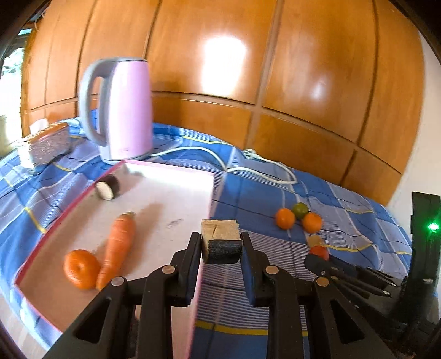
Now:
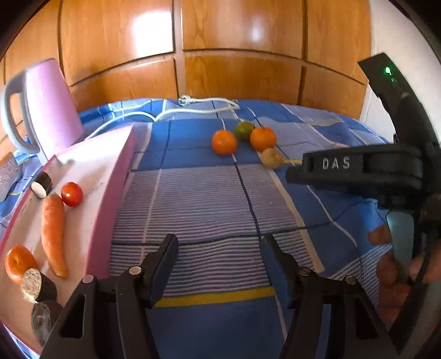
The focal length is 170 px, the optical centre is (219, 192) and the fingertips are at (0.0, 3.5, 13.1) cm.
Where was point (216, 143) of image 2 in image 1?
[279, 218]
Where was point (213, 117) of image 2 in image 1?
[275, 186]
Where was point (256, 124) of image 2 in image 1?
[307, 204]
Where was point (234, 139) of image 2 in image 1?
[293, 218]
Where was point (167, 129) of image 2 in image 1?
[238, 185]
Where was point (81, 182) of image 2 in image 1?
[152, 205]
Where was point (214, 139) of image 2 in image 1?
[278, 214]
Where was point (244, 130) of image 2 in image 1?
[300, 211]
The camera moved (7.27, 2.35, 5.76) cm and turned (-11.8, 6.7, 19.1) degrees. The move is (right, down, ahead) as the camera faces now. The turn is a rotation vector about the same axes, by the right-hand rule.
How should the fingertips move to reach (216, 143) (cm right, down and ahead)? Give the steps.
In image 1: (279, 218)
Lens distortion: too large to triangulate
Depth by eye ≈ 21.6 cm
Right of the camera ≈ -0.4 cm
Down from the camera ≈ -6.4 cm
From the fingertips = (right, down, depth) - fingertips = (-0.4, -6.4, 21.6) - (0.0, 3.5, 13.1) = (-0.4, -9.9, 8.5) cm
Between the fingers? no
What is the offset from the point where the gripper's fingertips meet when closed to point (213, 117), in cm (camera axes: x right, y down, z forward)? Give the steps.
In image 1: (275, 186)
Lens distortion: too large to triangulate
Depth by eye ≈ 31.4 cm
Right of the camera ≈ -1.1 cm
Down from the camera ≈ -14.8 cm
From the fingertips = (right, down, depth) - fingertips = (-1.1, -14.8, 31.4) - (0.0, 3.5, 13.1) = (-1.1, -18.3, 18.3) cm
Between the fingers? no
